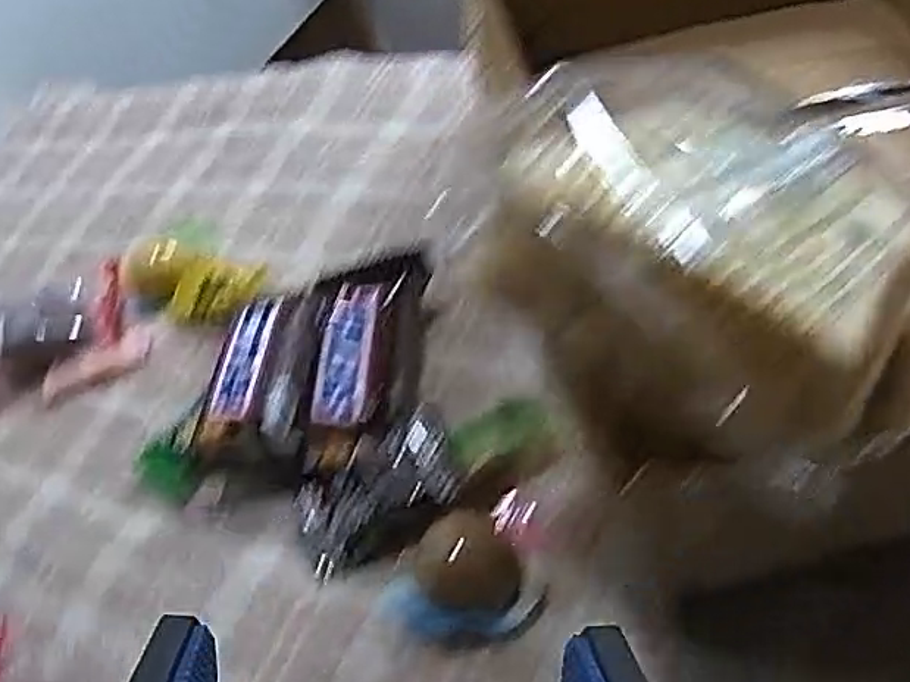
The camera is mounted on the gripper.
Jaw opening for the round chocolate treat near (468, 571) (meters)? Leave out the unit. 0.022
